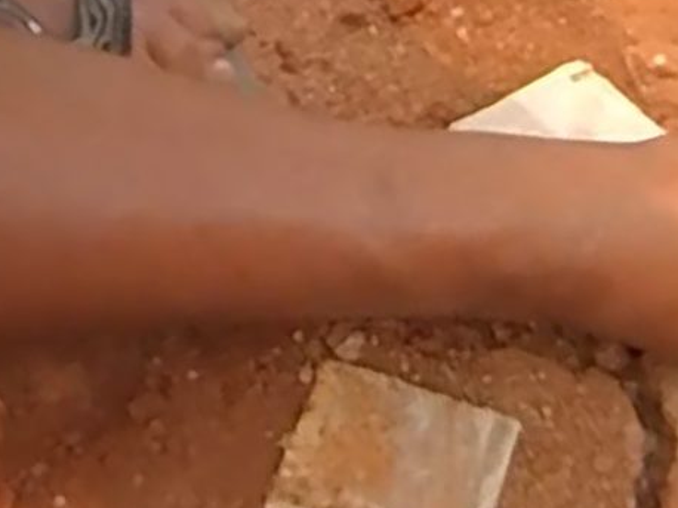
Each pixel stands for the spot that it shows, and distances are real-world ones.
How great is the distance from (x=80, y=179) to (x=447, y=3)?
0.771ft

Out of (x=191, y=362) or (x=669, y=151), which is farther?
(x=191, y=362)

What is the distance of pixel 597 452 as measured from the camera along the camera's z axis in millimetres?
328

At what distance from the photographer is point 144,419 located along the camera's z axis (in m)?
0.33

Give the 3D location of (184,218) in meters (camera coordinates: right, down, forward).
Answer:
(-0.033, -0.007, 0.256)

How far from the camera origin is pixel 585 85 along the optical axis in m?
0.41

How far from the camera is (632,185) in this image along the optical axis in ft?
0.93

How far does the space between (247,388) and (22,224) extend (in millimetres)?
113

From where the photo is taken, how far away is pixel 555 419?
1.096ft

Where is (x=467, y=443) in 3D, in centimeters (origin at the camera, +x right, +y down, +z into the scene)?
(3.5, 5.2, 32.1)

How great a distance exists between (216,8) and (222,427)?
149 millimetres

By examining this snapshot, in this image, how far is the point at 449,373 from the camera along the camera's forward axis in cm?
33.8

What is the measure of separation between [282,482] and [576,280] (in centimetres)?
9.5

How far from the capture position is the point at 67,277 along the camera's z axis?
0.25 metres

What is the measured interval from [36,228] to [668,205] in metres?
0.15

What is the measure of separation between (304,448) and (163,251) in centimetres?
8.6

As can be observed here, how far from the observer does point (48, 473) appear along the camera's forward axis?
316 mm

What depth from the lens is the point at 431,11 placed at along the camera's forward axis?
44.8 centimetres

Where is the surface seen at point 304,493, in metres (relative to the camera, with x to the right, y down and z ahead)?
(-0.009, 0.063, 0.309)
